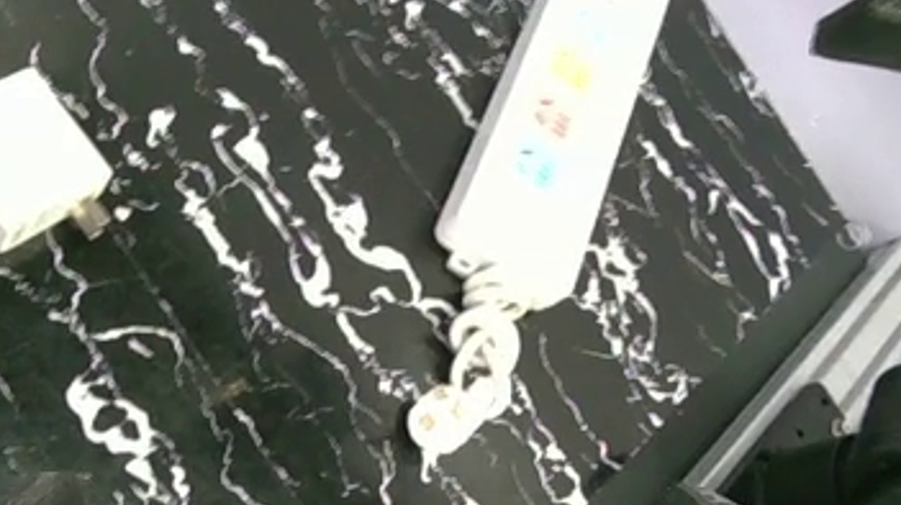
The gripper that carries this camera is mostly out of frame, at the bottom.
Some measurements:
The estimated depth of the white cube adapter at pixel (6, 144) from the camera is 16.1 in.
Measured along the approach axis, the fingertips are short of the white power strip at pixel (524, 203) by 13.6 in.
In this image, the white power strip at pixel (524, 203) sits on the gripper's right.
With respect to the gripper tips, the lateral displacement of the white cube adapter at pixel (6, 144) is 6.1 in left.
